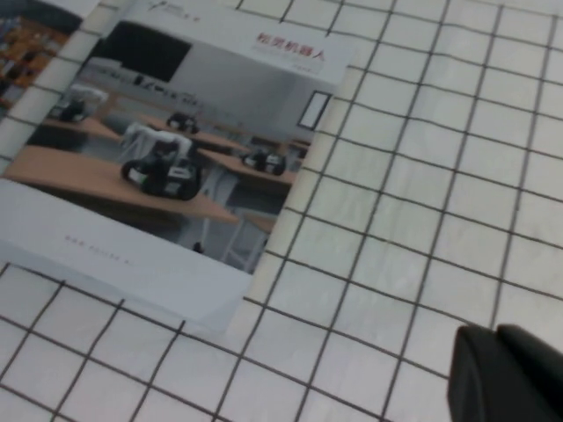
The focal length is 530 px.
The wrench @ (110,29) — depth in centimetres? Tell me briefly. I can't see the wrench here.
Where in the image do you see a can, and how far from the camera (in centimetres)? I don't see any can in this image.
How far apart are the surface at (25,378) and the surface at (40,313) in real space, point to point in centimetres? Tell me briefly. Roughly 4.4 cm in a straight line.
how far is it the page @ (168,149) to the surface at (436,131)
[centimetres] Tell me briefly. My estimate is 20.9 cm.
